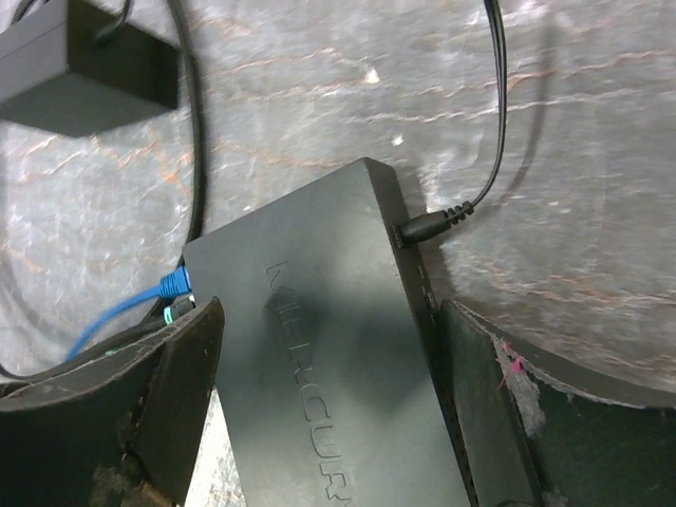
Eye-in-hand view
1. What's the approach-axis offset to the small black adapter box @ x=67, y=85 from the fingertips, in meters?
About 0.105 meters
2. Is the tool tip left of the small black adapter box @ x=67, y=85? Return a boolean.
False
